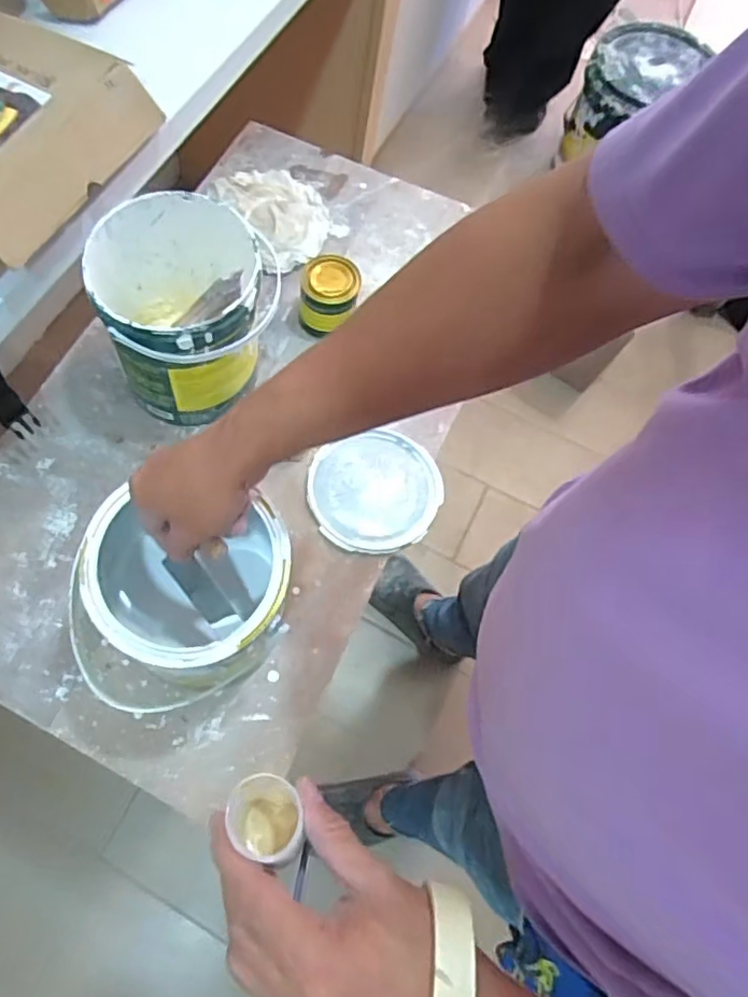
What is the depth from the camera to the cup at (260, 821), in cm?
35.4
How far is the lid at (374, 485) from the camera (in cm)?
75.4
